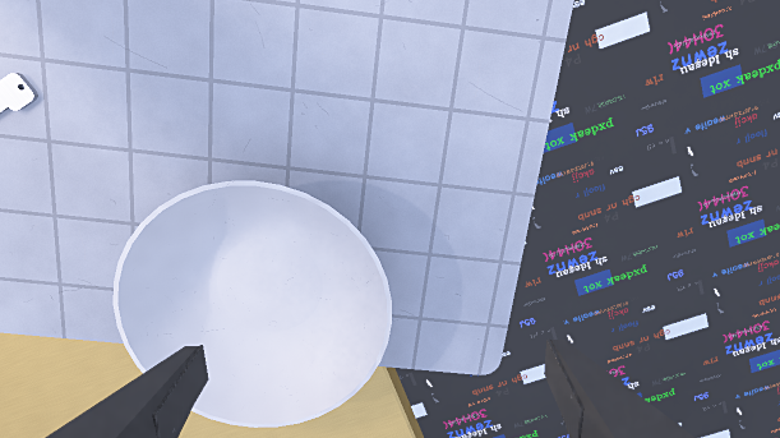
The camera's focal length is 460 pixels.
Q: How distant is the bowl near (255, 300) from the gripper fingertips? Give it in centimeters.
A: About 21.7 centimeters from the bowl near (255, 300).
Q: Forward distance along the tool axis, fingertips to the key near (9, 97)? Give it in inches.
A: Still 6.9 inches.
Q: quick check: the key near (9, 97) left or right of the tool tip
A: Left, I think.
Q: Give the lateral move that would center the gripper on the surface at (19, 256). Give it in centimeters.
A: 25.6 centimeters to the left to line up with the surface at (19, 256).
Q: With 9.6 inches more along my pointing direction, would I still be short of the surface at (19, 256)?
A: nope
